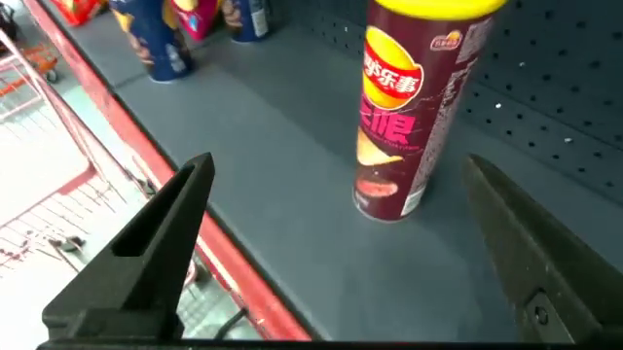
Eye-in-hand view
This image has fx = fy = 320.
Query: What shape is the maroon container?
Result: It is a tall cylinder.
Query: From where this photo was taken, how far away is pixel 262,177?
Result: 35.0 cm
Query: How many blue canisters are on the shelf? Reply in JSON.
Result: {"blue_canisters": 2}
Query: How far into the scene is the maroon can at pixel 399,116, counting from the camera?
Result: 19.8 cm
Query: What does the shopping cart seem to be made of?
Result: Metal wire
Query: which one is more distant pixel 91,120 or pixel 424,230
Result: Pixel 91,120
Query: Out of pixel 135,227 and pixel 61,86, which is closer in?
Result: Pixel 135,227
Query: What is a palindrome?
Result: A palindrome is a word or phrase that reads the same backward as forward.
